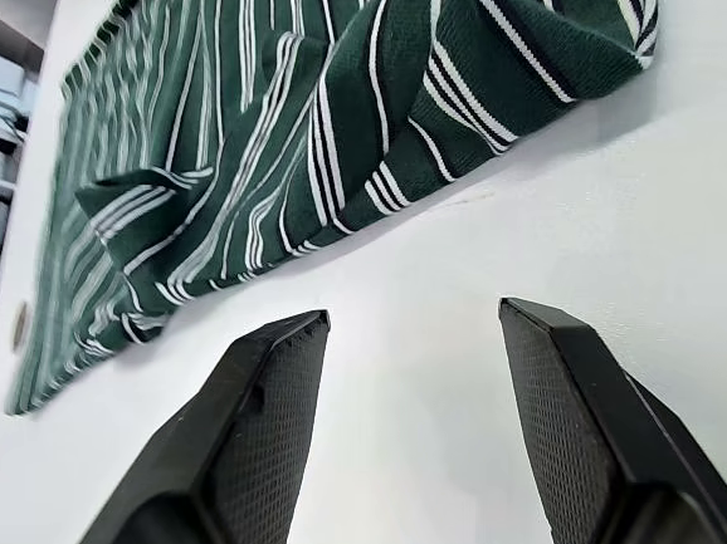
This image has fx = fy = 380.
[request] Less than 68 mm between the lens and the spot at pixel x=342, y=195?
Options: Yes | No
[reply] No
[request] does the camera sit more than 100 mm from the spot at pixel x=305, y=416
Options: No | Yes
[reply] No
[request] Can you tell how far the spot at pixel x=149, y=294 is from the camera?
Options: 135 mm | 245 mm | 444 mm
[reply] 245 mm
[request] As seen in the photo, which lies farther from the camera: the spot at pixel x=374, y=288 or the spot at pixel x=386, y=76?
Options: the spot at pixel x=374, y=288 | the spot at pixel x=386, y=76
[reply] the spot at pixel x=374, y=288
[request] Is the spot at pixel x=572, y=19 more distant from the camera than 200 mm?
Options: Yes | No
[reply] No
